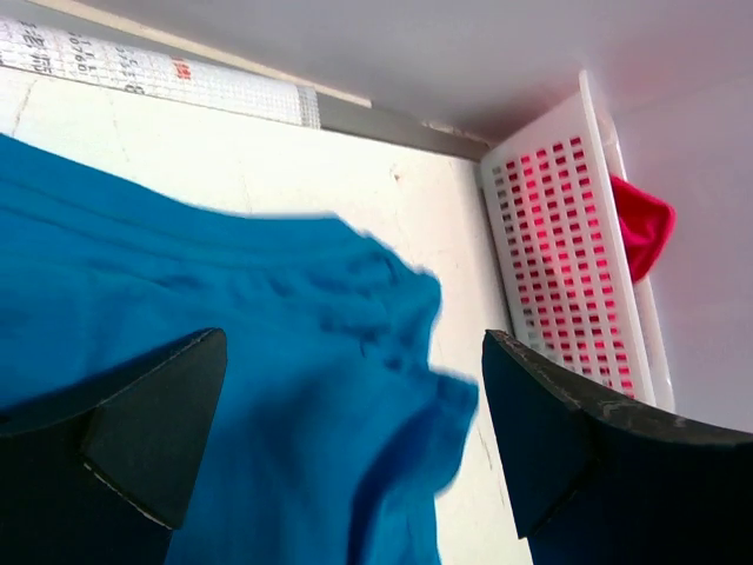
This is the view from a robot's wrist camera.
The side offset from the fingertips to the blue cloth at <77, 265> works out to 3.0 inches left.
The image puts the blue cloth at <77, 265> at a depth of 5.1 inches.
